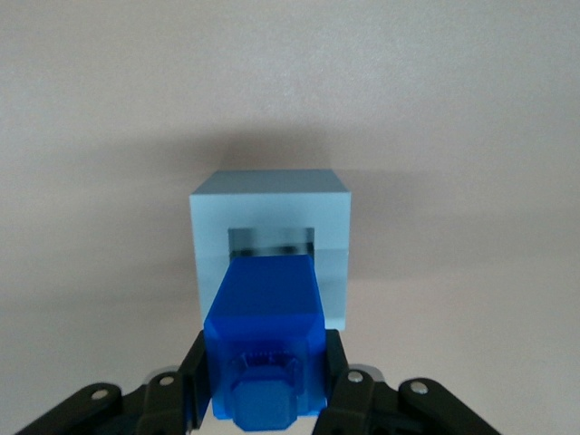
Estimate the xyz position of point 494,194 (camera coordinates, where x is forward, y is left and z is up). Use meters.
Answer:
(0.282, -0.163, 0.019)

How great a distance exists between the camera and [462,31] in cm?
24.6

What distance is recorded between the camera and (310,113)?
0.847 ft

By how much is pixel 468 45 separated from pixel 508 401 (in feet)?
1.089

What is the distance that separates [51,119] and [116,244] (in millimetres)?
103

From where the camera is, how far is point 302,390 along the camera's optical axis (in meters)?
0.131

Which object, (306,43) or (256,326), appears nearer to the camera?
(256,326)

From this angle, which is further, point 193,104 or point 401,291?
point 401,291

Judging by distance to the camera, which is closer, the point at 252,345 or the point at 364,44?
the point at 252,345

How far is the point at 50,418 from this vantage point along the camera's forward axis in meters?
0.092

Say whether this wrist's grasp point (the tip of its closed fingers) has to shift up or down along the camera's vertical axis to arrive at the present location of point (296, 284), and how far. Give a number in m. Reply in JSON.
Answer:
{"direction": "up", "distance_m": 0.023}

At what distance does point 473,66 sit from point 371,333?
0.762ft

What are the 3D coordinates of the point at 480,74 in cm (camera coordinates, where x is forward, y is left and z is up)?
(25.5, -13.8, 10.6)

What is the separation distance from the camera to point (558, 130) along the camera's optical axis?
0.269 metres

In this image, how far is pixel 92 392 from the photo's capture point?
0.332 feet

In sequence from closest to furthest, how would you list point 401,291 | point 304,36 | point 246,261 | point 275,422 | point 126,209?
1. point 275,422
2. point 246,261
3. point 304,36
4. point 126,209
5. point 401,291

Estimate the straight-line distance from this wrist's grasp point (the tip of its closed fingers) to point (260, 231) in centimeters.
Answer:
6.8

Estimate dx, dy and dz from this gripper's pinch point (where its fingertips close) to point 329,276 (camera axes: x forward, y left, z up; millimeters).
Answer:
(57, -31, 18)

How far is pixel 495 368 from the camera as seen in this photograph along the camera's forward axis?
0.330 m

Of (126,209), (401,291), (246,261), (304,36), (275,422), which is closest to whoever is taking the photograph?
(275,422)

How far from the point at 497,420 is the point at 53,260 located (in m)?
0.441

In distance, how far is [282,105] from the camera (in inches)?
10.06

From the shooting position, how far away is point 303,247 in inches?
8.25

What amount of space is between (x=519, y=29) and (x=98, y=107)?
30.8 centimetres

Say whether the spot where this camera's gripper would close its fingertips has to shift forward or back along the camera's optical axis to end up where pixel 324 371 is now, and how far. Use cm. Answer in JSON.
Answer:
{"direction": "back", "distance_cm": 2.7}

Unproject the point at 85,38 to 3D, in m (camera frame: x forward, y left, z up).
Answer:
(0.237, 0.143, 0.123)

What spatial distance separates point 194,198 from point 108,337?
192 mm
